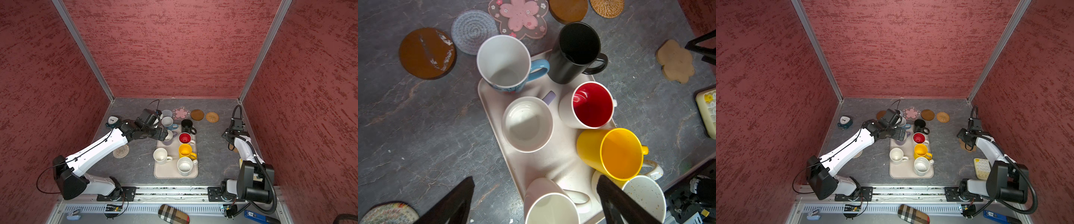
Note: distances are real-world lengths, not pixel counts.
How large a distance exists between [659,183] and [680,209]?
0.066 metres

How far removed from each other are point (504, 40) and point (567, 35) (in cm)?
12.2

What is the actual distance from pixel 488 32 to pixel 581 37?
0.701 feet

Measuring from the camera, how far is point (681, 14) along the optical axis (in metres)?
0.402

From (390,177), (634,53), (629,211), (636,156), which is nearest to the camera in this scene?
(629,211)

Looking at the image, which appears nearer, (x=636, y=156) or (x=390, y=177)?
(x=636, y=156)

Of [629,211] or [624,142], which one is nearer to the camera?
[629,211]

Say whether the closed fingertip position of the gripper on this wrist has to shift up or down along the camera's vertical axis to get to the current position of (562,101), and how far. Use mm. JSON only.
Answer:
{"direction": "up", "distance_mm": 70}

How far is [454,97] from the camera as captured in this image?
28.0cm

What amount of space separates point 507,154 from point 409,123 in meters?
0.212

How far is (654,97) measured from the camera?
352 millimetres

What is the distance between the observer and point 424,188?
9.90 inches

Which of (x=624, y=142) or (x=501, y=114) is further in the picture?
(x=501, y=114)

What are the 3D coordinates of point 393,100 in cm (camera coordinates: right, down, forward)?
(-29.9, -2.1, 26.3)

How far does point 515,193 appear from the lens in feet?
0.895

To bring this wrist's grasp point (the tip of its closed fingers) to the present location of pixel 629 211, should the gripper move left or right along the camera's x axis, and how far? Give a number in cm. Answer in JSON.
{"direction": "right", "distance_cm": 4.8}

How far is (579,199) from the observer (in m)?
0.218

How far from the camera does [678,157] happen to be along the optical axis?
0.339 meters

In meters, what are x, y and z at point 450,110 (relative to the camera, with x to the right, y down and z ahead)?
(-0.186, -0.001, 0.276)

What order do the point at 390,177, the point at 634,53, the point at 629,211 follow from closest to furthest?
1. the point at 629,211
2. the point at 390,177
3. the point at 634,53

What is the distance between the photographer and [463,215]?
3.26 inches

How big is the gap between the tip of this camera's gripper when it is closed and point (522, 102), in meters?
0.146

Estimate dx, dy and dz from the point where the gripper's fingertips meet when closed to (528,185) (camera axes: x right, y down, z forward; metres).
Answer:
(-0.015, 0.103, 0.182)

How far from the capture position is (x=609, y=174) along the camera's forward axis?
7.97 inches

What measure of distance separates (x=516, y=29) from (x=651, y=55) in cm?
39.4

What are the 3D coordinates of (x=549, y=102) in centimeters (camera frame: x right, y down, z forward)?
(2.5, -1.4, 22.8)

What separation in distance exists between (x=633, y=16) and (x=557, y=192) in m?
0.494
